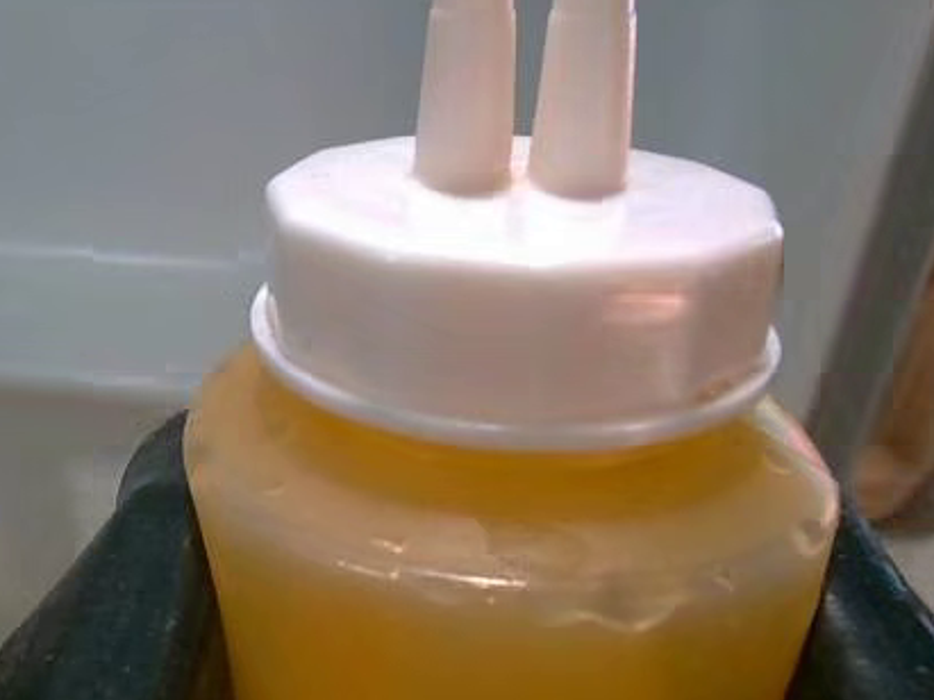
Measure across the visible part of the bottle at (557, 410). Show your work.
Actual size ≈ 4.2 cm
Opposite edges: (187, 468), (769, 377)
Size in the image = √((769 - 187)² + (468 - 377)²) = 589 px
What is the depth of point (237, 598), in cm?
6.4
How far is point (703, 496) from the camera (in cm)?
6.1
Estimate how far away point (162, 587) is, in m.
0.062
